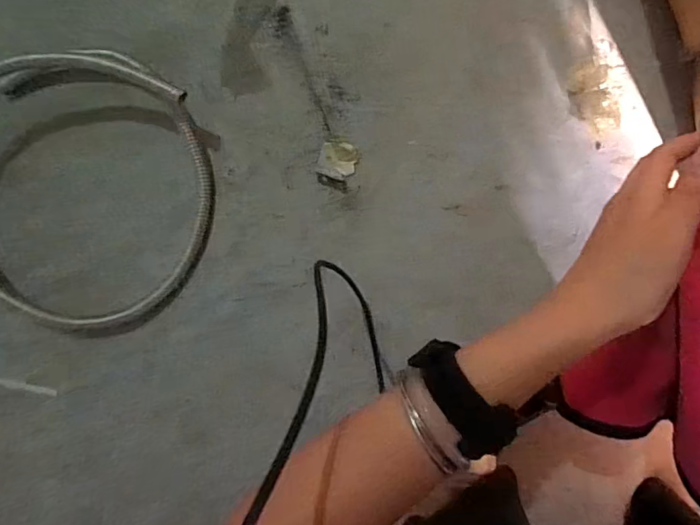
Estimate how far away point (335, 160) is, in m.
0.510
